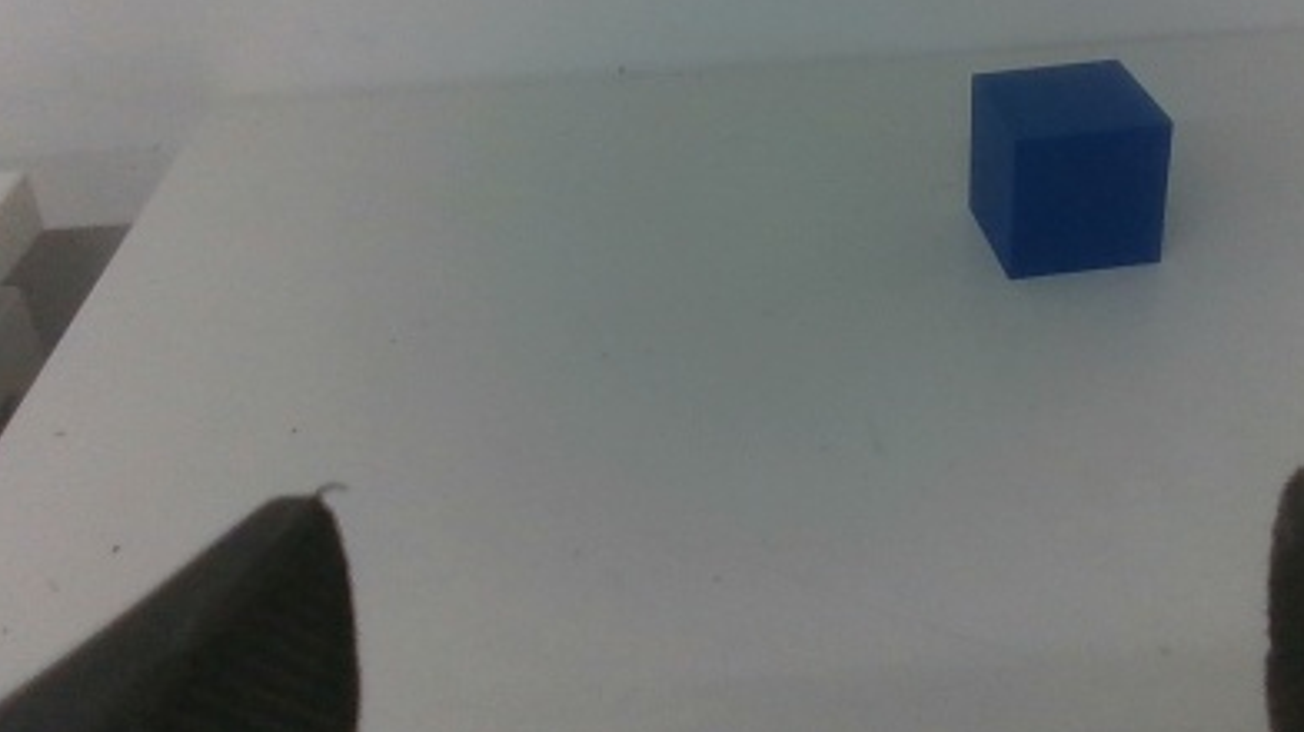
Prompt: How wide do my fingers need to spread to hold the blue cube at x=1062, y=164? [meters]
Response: Around 0.064 meters, I'd say.

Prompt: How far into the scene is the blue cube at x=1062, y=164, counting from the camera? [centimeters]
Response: Depth: 45.6 centimeters.

